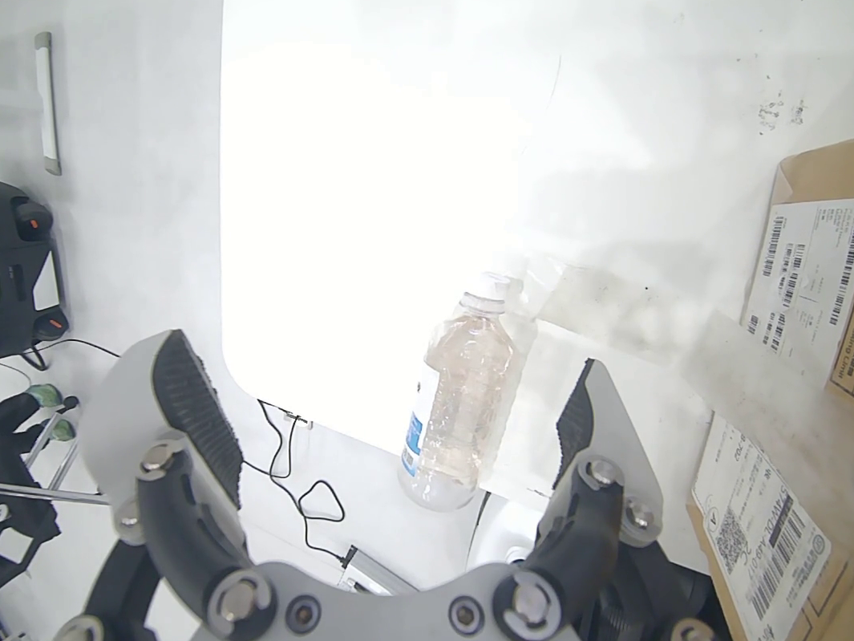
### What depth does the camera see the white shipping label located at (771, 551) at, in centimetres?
I'd estimate 14.6 cm.

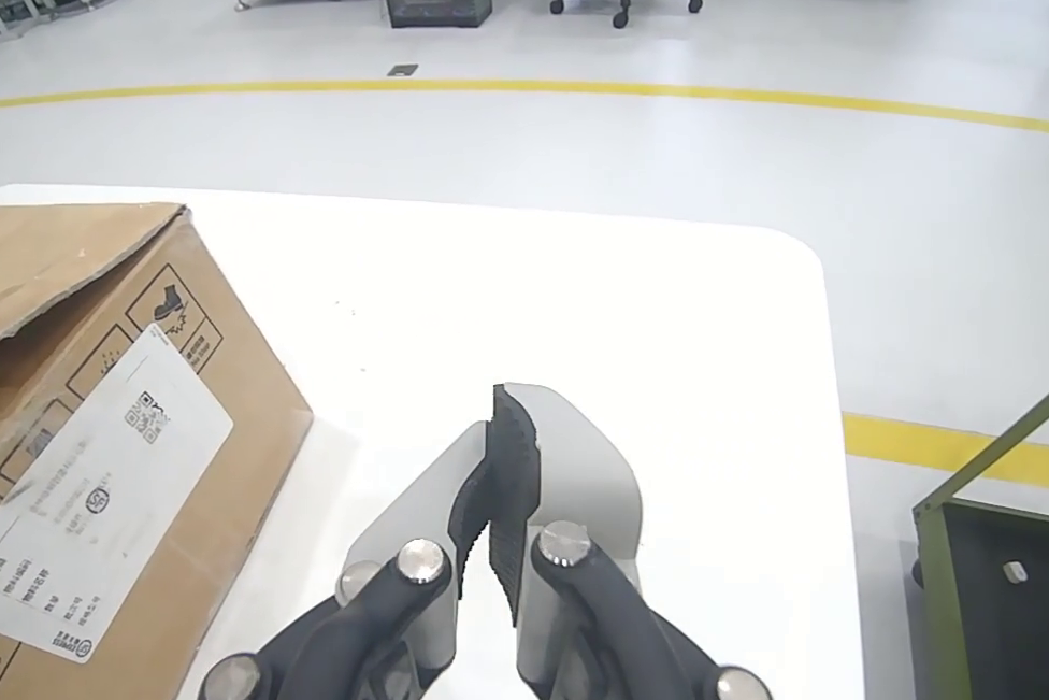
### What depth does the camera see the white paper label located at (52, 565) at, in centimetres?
I'd estimate 19.6 cm.

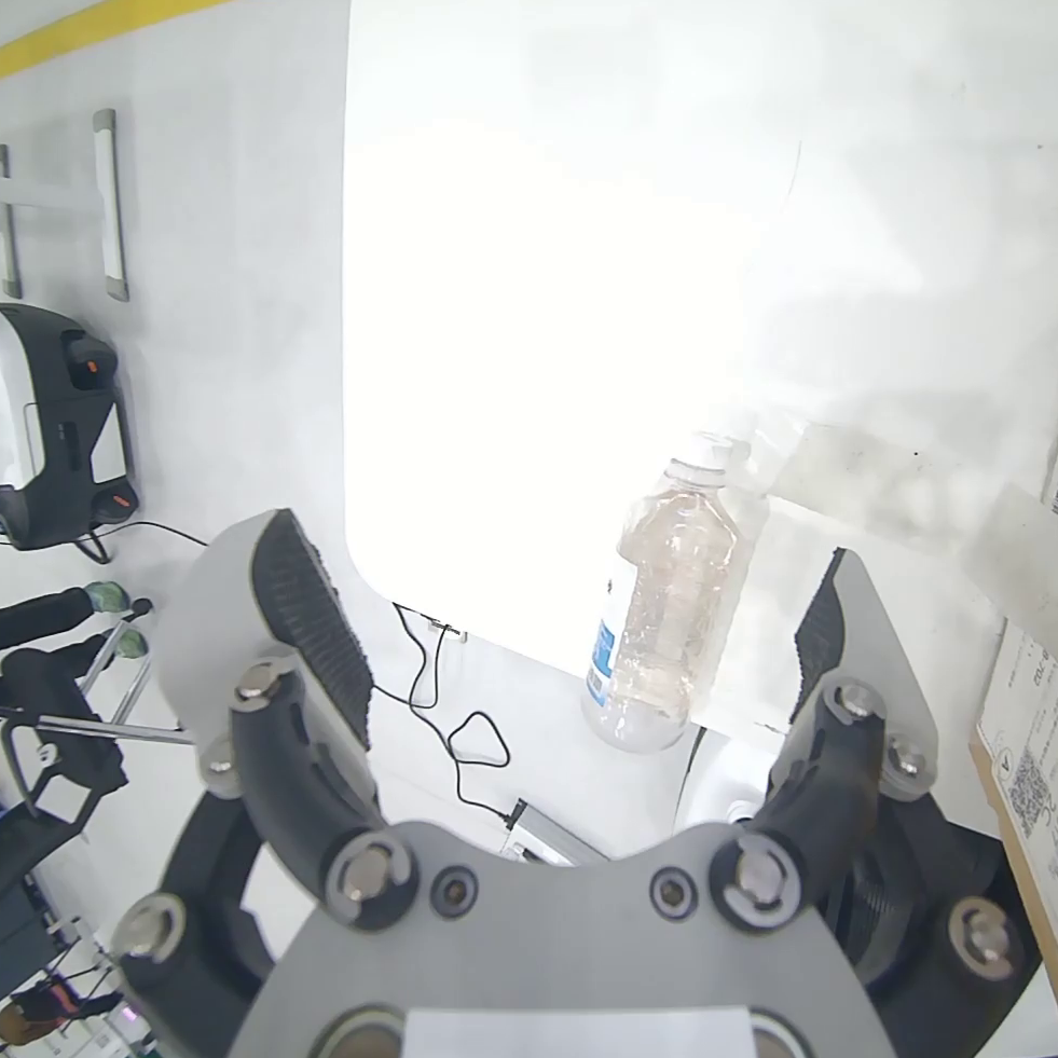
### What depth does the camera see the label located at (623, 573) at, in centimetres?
I'd estimate 27.0 cm.

